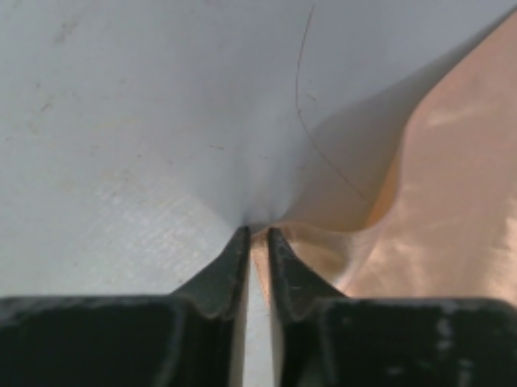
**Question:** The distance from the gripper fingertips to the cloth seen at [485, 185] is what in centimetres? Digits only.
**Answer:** 10.5

